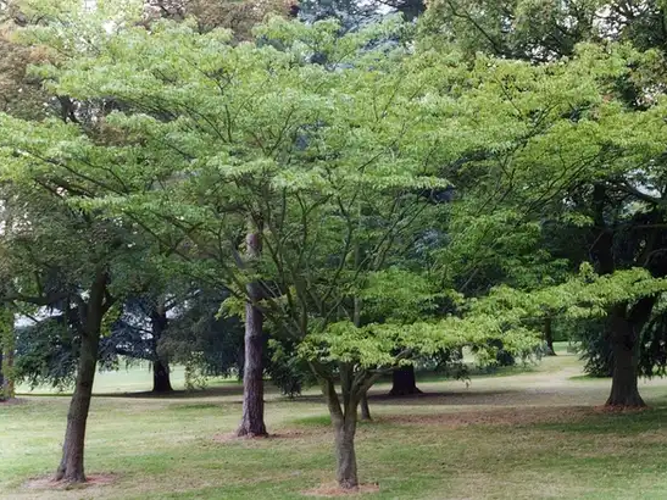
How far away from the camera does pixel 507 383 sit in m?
34.2

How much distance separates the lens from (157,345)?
102 ft

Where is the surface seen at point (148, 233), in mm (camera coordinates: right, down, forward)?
(-2829, -251, 11654)

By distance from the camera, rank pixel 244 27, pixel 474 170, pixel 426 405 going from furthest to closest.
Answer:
pixel 426 405
pixel 244 27
pixel 474 170

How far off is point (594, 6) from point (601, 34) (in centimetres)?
128

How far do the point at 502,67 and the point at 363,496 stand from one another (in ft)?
20.1

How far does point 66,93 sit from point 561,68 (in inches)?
261

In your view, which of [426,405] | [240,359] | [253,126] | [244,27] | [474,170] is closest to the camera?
[253,126]

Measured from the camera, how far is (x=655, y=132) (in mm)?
10643

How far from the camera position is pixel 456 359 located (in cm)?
2295

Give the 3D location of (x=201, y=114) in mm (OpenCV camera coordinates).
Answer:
(-1573, -1625, 9111)

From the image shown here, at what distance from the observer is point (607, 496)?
368 inches

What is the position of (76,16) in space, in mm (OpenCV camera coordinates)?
(-3737, -3392, 11105)

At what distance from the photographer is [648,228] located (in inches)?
685

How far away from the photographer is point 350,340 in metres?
9.28

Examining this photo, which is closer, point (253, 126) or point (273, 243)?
point (253, 126)

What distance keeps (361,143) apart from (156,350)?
79.5 ft

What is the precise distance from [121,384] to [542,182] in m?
43.0

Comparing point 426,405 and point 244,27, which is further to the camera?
point 426,405

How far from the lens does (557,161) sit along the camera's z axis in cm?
1057

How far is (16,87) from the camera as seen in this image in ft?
40.1

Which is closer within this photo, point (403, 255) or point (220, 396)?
point (403, 255)

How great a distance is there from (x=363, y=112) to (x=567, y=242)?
9.89 m
